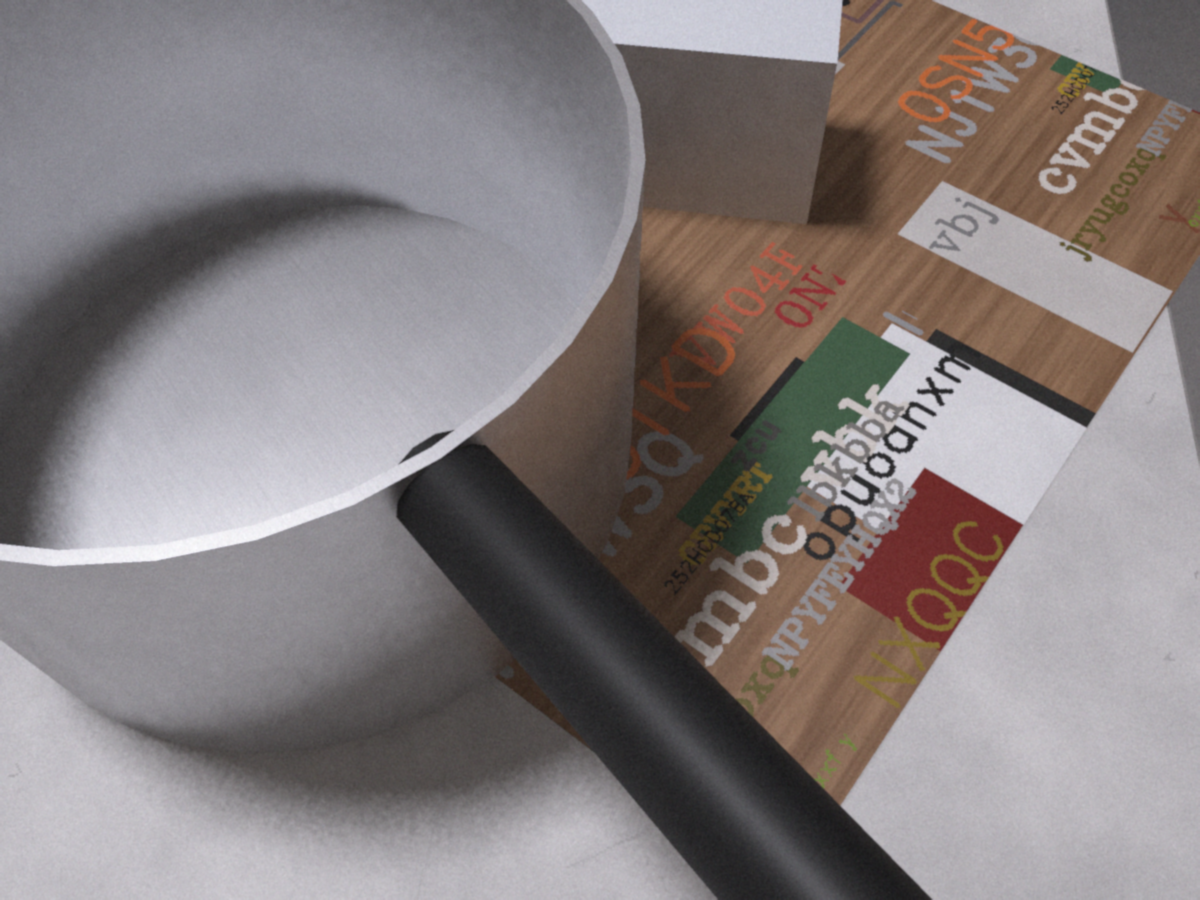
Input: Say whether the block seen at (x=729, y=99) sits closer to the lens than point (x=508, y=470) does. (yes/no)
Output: no
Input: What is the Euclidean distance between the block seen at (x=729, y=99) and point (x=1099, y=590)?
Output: approximately 181 mm
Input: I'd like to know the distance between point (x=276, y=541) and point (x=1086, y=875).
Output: approximately 209 mm
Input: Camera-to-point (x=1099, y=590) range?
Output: approximately 312 mm
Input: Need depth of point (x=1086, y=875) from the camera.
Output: approximately 272 mm
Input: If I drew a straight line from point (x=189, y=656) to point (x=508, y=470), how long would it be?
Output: approximately 82 mm
